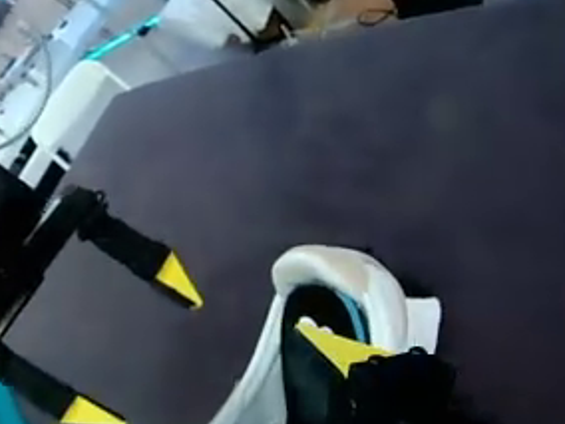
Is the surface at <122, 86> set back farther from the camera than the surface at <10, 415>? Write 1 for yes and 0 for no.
1
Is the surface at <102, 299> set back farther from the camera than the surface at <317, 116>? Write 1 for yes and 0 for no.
1
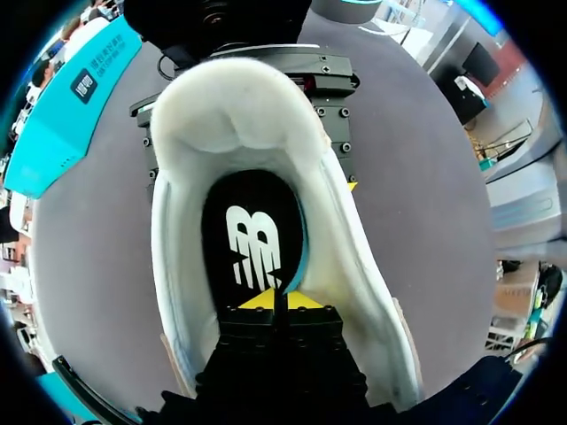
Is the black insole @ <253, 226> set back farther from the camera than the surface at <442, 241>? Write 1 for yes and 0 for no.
0
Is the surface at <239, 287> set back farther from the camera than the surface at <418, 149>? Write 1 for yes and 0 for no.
0
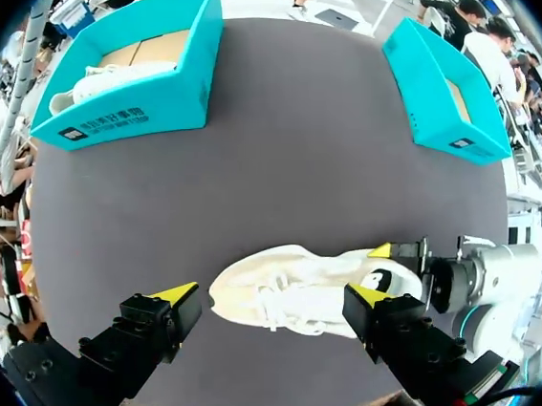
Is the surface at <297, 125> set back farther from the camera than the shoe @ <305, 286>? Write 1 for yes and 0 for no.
1
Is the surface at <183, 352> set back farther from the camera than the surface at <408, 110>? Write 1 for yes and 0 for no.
0
